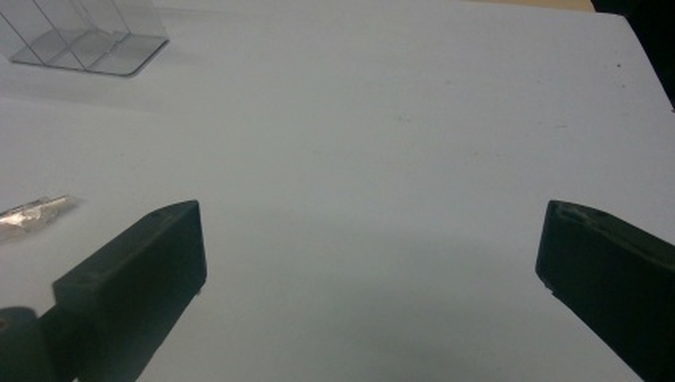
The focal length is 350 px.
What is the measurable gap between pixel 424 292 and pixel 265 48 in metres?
0.230

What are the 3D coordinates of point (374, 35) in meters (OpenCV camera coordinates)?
(0.032, -0.128, 0.286)

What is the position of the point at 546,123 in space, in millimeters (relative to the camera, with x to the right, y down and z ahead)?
(130, -42, 213)

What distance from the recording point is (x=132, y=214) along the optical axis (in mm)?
190

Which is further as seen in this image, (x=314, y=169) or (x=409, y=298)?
(x=314, y=169)

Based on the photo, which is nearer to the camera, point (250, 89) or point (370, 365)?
point (370, 365)

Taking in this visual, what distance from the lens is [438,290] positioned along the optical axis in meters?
0.154

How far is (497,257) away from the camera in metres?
0.162

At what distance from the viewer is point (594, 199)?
0.178 m

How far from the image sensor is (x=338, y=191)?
191 millimetres

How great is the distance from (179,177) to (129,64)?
0.139 metres

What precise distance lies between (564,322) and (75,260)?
230 mm

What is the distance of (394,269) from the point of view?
0.162 m

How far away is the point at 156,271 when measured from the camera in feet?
0.232

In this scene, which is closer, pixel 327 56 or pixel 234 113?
pixel 234 113

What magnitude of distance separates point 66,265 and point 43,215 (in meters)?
0.040

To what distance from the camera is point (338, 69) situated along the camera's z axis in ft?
0.856
